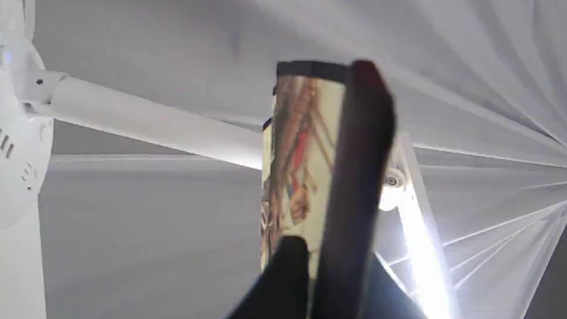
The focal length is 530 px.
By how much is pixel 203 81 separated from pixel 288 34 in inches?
8.92

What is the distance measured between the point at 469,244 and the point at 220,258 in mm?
684

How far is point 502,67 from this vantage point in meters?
1.31

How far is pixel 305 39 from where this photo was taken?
1.25 m

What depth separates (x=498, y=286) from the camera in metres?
1.54

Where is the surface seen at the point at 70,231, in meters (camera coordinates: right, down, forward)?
(-0.507, 0.172, 1.319)

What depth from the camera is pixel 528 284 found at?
5.094 feet

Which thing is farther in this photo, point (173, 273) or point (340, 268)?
point (173, 273)

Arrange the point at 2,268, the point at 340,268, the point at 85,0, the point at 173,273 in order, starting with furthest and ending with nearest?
the point at 173,273 → the point at 85,0 → the point at 2,268 → the point at 340,268

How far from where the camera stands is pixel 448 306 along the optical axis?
0.33m

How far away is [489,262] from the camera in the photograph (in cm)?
150.3

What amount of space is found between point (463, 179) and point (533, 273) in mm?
414

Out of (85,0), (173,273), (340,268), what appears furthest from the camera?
(173,273)

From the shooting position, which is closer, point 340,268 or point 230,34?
point 340,268

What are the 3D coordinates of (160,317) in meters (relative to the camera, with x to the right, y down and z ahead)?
(-0.319, 0.410, 1.424)

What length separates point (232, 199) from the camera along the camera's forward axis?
1.34 meters

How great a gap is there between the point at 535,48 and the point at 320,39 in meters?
0.55

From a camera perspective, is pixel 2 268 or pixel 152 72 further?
pixel 152 72

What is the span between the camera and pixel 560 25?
130.6 centimetres

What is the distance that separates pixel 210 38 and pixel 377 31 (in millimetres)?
394

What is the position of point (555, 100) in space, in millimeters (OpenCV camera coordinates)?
(702, -151, 1346)

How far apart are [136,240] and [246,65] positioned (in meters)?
0.51

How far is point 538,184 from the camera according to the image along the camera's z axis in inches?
55.45
